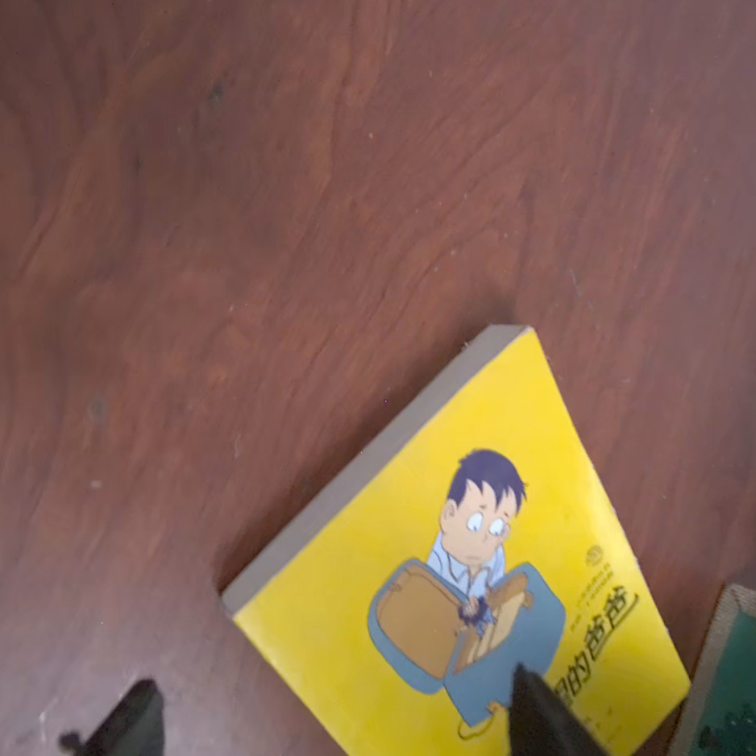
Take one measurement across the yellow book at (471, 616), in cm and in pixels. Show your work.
Physical size ≈ 14.6 cm
Endpoints: (333, 735), (608, 500)
Apparent size = sqrt((608 - 333)^2 + (735 - 500)^2) = 362 px
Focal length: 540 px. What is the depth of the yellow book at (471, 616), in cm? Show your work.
Distance from the camera = focal length * physical size / apparent size = 540 * 14.6 / 362 = 21.8 cm
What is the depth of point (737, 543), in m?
0.338
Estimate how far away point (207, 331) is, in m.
0.164
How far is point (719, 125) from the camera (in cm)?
28.5
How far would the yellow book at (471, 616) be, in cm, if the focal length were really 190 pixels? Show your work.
Distance from the camera = focal length * physical size / apparent size = 190 * 14.6 / 362 = 7.7 cm
